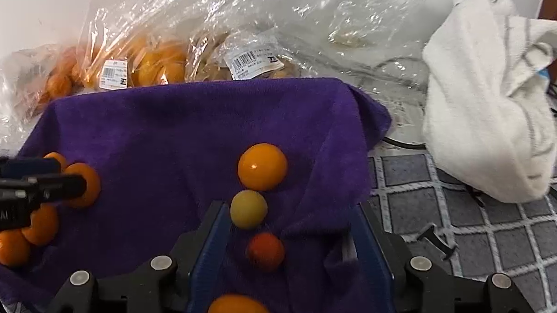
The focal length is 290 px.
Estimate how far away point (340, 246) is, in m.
0.162
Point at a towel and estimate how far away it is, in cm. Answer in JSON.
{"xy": [489, 130], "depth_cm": 16.1}
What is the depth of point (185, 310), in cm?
6.1
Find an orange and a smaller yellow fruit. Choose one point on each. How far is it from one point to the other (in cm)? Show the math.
Orange: at (262, 166), depth: about 18.8 cm
Smaller yellow fruit: at (247, 205), depth: about 17.4 cm
Gap across the image: about 2.5 cm
Depth gap = 18.8 - 17.4 = 1.4 cm
Total distance = sqrt(gap across the image^2 + depth gap^2) = sqrt(2.5^2 + 1.4^2) = 2.9 cm
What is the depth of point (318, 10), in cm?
28.9
